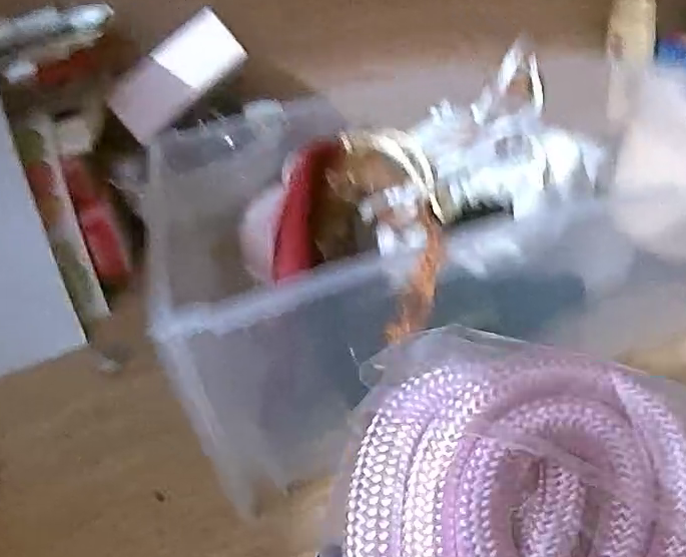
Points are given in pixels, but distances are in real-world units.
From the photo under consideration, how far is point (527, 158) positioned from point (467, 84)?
13.7 centimetres

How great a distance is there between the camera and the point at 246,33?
375mm

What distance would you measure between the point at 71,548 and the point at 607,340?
8.29 inches

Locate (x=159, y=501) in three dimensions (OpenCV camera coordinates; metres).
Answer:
(-0.068, 0.073, 0.202)

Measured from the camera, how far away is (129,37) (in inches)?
13.82

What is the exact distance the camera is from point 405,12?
0.399 metres

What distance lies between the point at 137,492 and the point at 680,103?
0.783ft

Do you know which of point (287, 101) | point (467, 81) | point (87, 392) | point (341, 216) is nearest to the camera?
point (341, 216)

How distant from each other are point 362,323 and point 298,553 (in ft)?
0.241

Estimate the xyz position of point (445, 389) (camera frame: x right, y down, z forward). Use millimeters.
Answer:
(19, 21, 114)

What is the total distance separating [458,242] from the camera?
6.36 inches

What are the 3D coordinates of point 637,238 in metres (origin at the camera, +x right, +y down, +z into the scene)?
(0.094, -0.015, 0.183)

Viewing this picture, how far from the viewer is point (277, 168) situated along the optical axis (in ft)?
0.993

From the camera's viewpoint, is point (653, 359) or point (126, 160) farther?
point (126, 160)

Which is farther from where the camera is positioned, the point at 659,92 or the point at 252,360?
the point at 659,92

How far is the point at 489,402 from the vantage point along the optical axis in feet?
0.356

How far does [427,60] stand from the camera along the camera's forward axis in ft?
1.382

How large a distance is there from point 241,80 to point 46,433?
245 millimetres

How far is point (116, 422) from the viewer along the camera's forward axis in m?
0.241

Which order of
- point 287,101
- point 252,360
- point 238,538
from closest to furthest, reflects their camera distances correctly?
point 252,360 < point 238,538 < point 287,101

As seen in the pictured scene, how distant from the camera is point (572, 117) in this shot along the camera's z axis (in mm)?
337

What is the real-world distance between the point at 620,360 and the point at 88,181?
258 mm

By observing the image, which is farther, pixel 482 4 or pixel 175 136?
pixel 482 4
